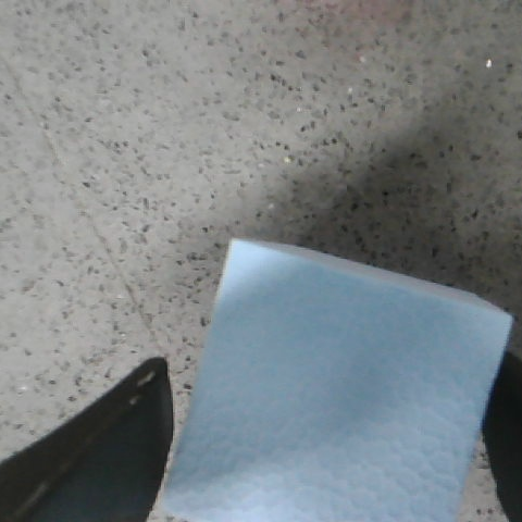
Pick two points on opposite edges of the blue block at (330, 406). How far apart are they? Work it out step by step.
Physical size ~ 5.8 cm
Endpoints: (200, 372), (473, 445)
Size in pixels = sqrt((473 - 200)**2 + (445 - 372)**2) = 283 px
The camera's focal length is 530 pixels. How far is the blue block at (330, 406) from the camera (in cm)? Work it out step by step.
Depth = focal length * physical size / size in pixels = 530 * 5.8 / 283 = 10.9 cm
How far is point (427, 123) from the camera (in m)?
0.169
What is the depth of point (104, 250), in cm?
18.5
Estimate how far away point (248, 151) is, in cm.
17.8
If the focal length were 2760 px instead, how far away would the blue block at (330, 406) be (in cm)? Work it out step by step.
Depth = focal length * physical size / size in pixels = 2760 * 5.8 / 283 = 56.6 cm
